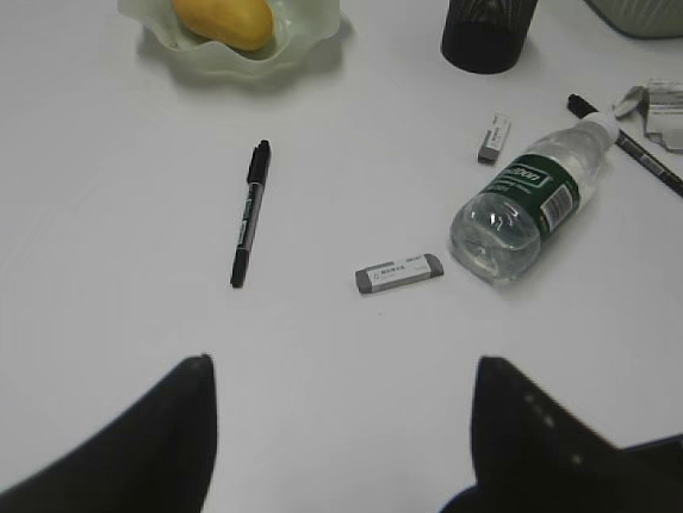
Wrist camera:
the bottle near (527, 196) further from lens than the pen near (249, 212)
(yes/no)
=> no
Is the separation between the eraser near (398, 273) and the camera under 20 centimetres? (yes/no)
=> no
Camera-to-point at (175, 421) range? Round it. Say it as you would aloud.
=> nine centimetres
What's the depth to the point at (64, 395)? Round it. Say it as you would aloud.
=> thirty-five centimetres
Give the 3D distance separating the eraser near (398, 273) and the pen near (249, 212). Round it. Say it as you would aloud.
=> twelve centimetres
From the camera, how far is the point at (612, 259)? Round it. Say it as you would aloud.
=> forty-five centimetres
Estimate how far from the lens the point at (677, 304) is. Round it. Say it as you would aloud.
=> forty-two centimetres
